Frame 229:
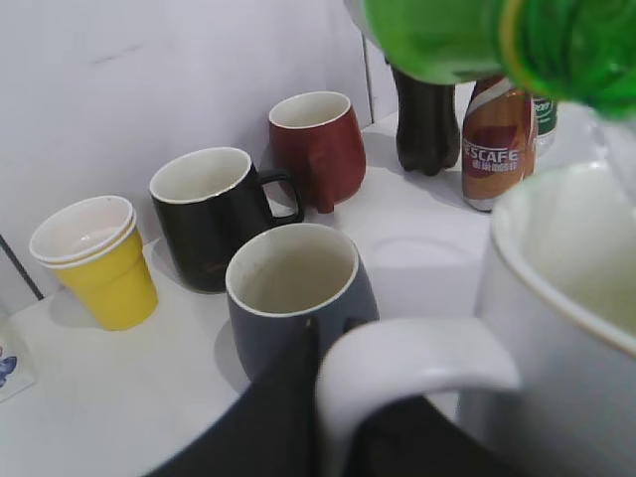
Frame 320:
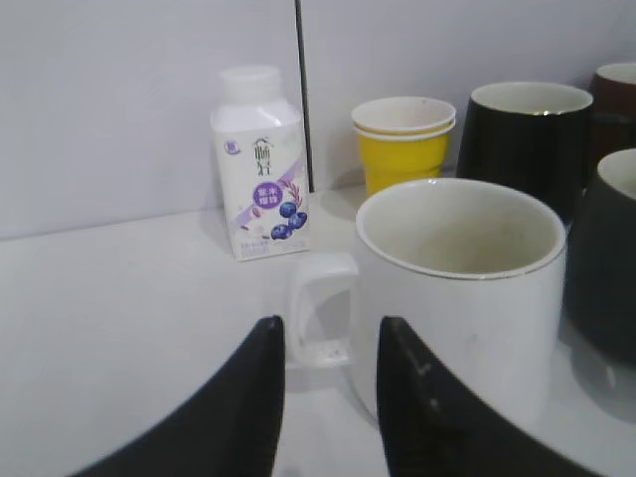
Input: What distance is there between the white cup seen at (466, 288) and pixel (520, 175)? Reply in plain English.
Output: About 19.9 centimeters.
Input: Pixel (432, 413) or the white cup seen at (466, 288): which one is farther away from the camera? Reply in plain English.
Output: Probably the white cup seen at (466, 288).
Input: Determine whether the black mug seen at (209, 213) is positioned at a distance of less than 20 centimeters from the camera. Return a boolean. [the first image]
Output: false
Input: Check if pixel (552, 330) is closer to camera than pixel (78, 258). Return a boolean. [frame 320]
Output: true
